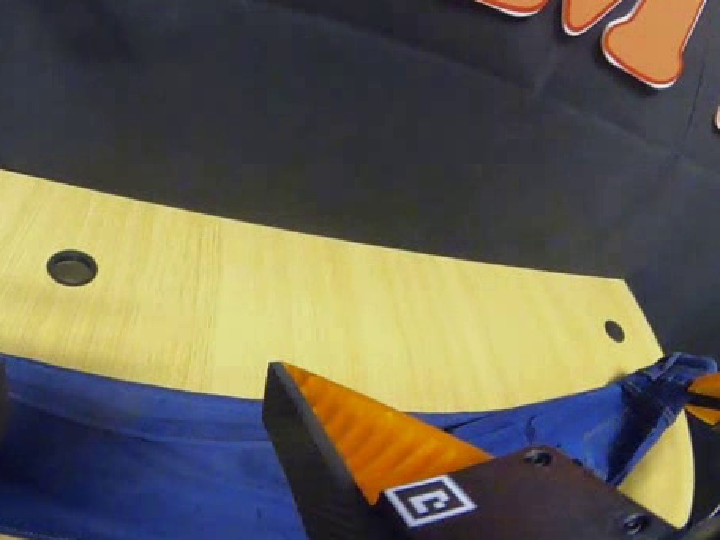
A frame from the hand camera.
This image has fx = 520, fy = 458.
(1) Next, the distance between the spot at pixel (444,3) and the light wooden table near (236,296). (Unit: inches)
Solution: Just about 16.0 inches.
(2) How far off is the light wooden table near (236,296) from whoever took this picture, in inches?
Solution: Around 22.3 inches.
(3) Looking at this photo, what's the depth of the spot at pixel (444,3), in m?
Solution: 0.374 meters from the camera.
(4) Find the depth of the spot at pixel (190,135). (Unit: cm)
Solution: 48.1 centimeters.
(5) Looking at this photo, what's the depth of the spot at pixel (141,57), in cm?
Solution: It's about 38.6 centimeters away.
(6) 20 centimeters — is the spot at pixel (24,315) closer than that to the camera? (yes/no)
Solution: No.
